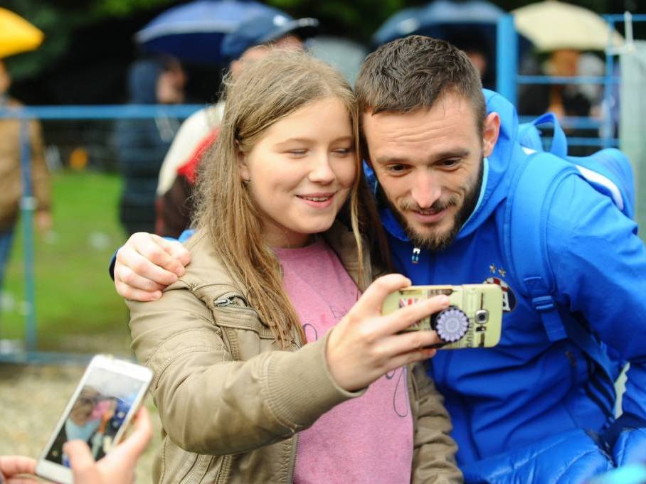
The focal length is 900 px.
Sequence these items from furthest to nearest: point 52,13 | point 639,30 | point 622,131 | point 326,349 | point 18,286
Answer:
point 52,13, point 639,30, point 18,286, point 622,131, point 326,349

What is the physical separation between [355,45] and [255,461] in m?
17.5

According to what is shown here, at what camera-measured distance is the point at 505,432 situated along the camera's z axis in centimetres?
269

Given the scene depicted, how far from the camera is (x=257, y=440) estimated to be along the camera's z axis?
6.35 feet

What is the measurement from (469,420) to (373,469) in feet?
1.57

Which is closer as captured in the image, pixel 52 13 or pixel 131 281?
pixel 131 281

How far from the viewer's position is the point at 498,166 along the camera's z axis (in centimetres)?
262

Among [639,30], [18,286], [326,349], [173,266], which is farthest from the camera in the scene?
[639,30]

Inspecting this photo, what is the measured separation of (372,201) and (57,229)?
809 cm

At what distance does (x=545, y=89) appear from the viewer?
8.21 metres

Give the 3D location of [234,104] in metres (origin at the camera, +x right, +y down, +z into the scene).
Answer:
(-0.25, -0.39, 2.57)

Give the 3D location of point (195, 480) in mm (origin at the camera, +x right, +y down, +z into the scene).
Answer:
(-324, 605, 2282)

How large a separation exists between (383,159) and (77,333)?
6.51 m

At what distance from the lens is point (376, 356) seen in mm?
1822

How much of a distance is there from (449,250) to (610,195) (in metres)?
0.52

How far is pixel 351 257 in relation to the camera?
105 inches

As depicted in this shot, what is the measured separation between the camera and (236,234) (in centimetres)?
247

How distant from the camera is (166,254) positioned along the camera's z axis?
2.37 m

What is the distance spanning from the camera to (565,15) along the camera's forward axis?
38.5ft

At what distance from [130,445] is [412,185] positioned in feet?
3.65

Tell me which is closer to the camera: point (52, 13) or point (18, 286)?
point (18, 286)

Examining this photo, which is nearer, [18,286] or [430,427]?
[430,427]

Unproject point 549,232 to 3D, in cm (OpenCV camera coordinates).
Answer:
(62, -3, 246)
